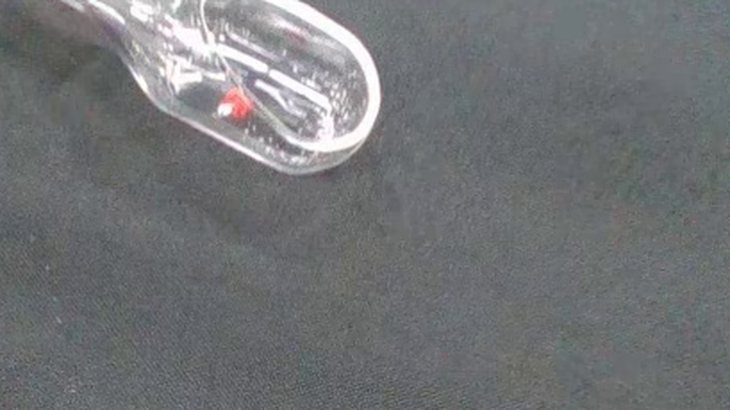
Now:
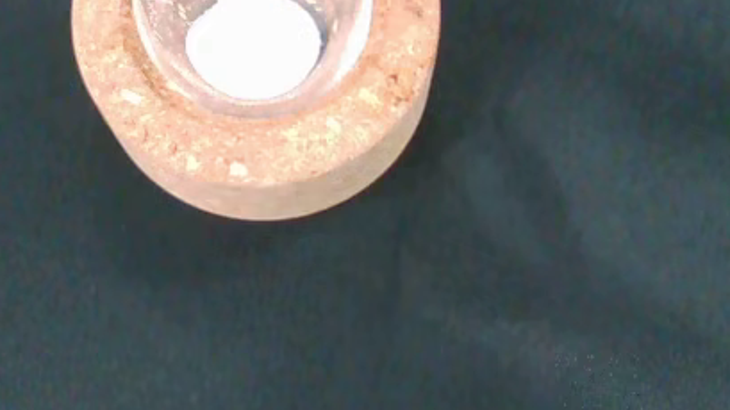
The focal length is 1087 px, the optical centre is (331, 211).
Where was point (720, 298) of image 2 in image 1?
out of view
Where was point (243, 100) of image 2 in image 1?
out of view
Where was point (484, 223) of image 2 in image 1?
out of view
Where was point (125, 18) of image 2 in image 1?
out of view
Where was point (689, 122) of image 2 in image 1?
out of view
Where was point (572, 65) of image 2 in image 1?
out of view
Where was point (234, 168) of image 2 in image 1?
out of view
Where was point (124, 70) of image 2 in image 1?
out of view
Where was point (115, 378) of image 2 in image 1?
out of view
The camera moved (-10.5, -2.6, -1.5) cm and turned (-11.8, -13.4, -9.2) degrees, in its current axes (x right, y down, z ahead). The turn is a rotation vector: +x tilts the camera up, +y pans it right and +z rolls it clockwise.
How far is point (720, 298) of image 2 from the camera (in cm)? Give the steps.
In image 1: out of view, so can't triangulate
Depth ≈ 24.4 cm
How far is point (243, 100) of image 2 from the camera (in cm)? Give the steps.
In image 1: out of view, so can't triangulate
Depth ≈ 22.4 cm
